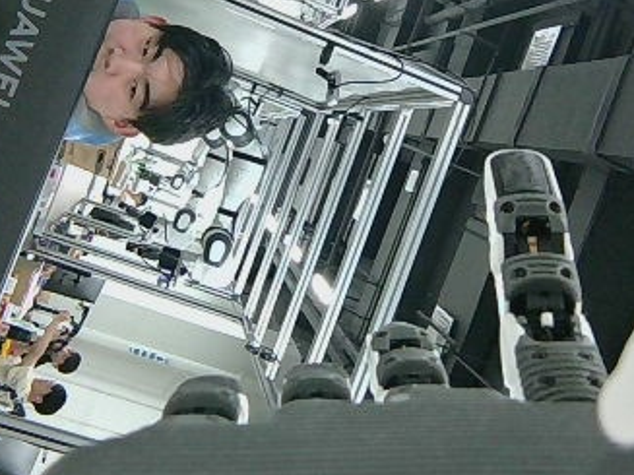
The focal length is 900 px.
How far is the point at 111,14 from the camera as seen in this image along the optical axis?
650 millimetres

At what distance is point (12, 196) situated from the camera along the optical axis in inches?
25.62

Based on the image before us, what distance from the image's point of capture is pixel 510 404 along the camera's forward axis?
170mm

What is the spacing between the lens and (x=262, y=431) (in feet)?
0.611

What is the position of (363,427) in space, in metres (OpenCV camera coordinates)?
(0.009, 0.038, 0.183)

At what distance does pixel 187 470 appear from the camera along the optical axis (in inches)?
6.72

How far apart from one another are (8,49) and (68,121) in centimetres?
6.6

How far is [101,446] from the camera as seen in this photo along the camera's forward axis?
0.590ft

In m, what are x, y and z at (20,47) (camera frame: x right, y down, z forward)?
(-0.212, -0.136, 0.641)

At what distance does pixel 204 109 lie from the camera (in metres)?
1.313

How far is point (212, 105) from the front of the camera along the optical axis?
4.329 ft

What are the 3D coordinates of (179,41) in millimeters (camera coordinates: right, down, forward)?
(-196, -279, 1270)

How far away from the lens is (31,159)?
2.130 ft
